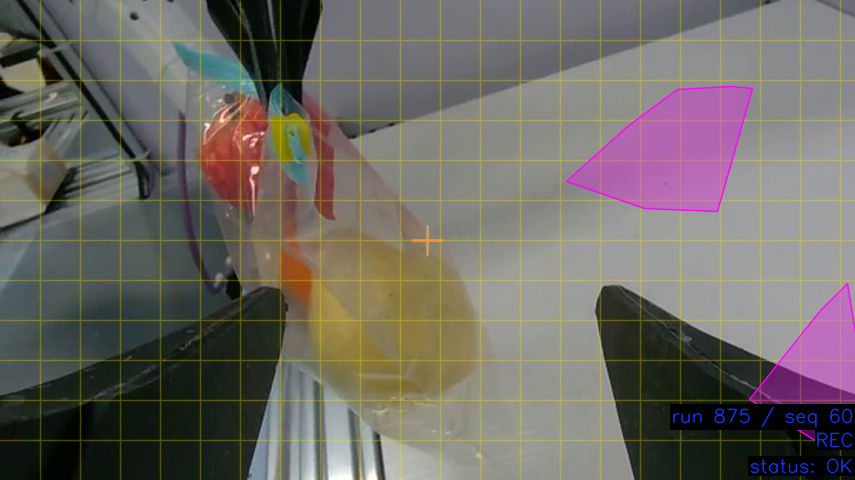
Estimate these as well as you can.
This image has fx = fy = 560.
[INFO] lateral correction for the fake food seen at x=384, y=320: left
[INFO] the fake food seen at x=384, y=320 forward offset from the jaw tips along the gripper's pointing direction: 32 mm
